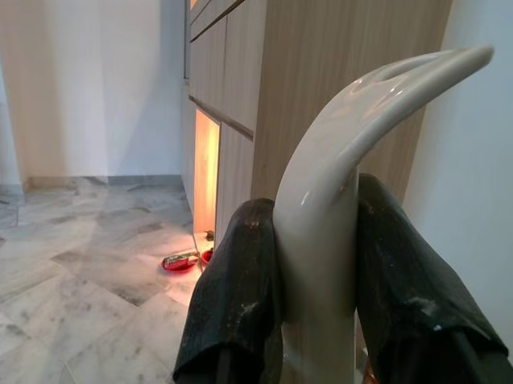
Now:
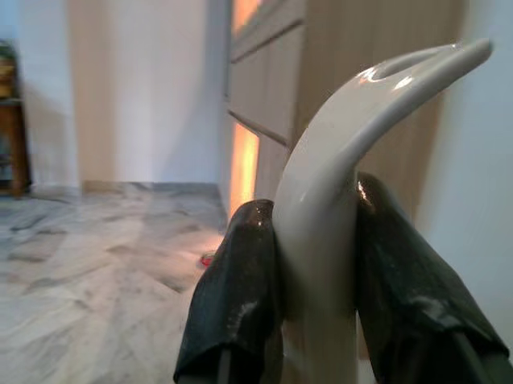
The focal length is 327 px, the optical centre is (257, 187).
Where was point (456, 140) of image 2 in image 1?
[446, 128]
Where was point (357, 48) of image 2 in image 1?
[334, 17]
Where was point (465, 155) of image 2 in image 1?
[459, 146]
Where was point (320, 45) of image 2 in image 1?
[288, 12]
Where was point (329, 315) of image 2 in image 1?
on the gripper
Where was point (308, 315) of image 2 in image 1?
on the gripper
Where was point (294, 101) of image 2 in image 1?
[258, 84]
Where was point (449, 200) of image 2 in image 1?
[440, 198]
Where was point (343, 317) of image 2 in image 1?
on the gripper
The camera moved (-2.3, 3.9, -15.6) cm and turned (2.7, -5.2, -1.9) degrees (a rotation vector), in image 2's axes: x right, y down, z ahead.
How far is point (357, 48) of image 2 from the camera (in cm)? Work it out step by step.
Same point in image 1: (334, 17)
Lens distortion: small
Corrected for the turn = (334, 17) rotated by (-2.7, 5.2, 1.9) degrees = (369, 35)
Shift in y = 35 - 48 = -13 px
Pixels from centre = 35 - 187 = -152 px
Depth = (focal length * move down - pixels from centre * move ahead) / shift = (327 * 3.9 - (-152) * (-15.6)) / (-13) = (1275.3 - 2371.2) / (-13) = -1095.9 / (-13) = 84.3 cm
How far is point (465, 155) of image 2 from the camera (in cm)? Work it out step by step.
Same point in image 1: (459, 146)
Lens distortion: small
Corrected for the turn = (459, 146) rotated by (-2.7, 5.2, 1.9) degrees = (503, 167)
Shift in x = 503 - 465 = 38 px
Pixels from centre = 503 - 257 = 246 px
Depth = (focal length * move right - pixels from centre * move ahead) / shift = (327 * (-2.3) - 246 * (-15.6)) / 38 = (-752.1 - (-3837.6)) / 38 = 3085.5 / 38 = 81.2 cm
